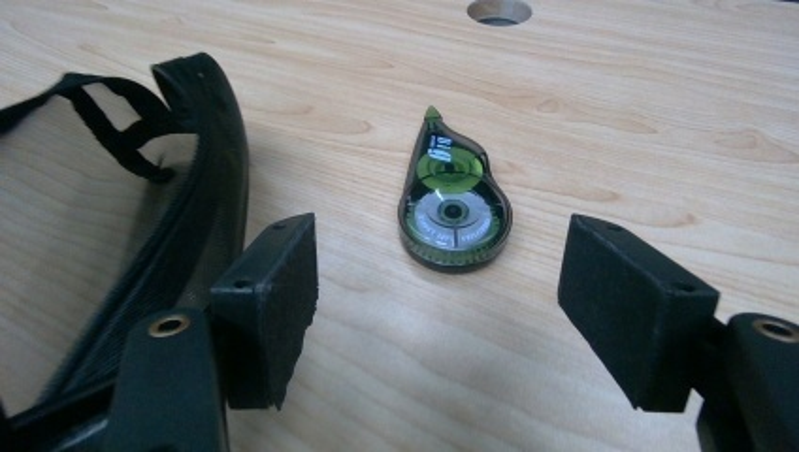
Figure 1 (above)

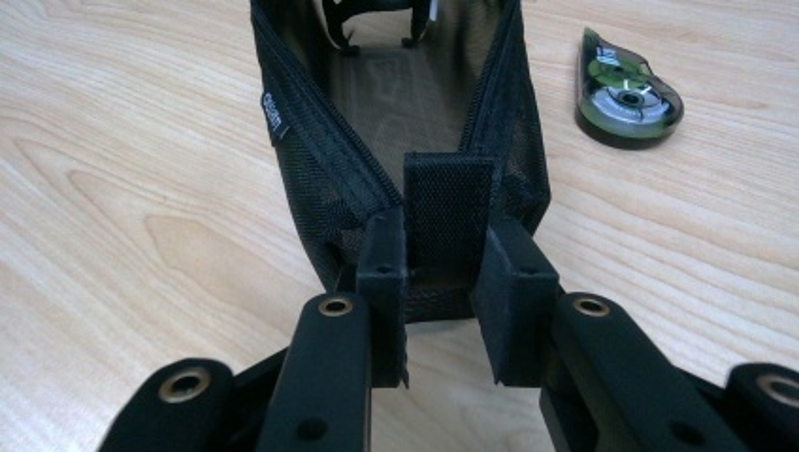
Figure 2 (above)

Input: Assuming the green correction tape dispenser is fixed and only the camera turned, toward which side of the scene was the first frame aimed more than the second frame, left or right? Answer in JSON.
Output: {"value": "right"}
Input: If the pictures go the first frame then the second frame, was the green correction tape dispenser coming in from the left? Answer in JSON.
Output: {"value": "yes"}
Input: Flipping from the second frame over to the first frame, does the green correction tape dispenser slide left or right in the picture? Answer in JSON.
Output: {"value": "left"}
